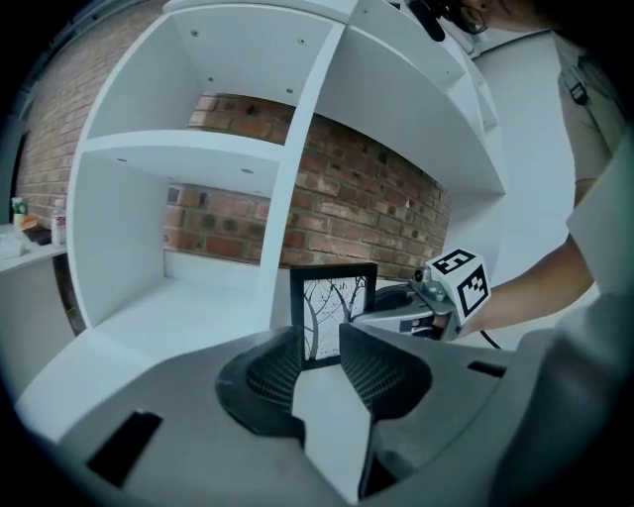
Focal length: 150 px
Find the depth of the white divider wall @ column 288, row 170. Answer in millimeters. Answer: 107 millimeters
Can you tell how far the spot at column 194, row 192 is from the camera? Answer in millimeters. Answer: 325 millimeters
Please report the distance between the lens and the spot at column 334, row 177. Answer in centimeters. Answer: 43.9 centimeters
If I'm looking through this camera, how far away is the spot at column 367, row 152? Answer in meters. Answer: 0.452 meters
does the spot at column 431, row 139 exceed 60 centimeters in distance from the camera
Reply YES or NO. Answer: NO
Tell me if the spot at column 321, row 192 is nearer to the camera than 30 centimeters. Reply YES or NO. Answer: NO
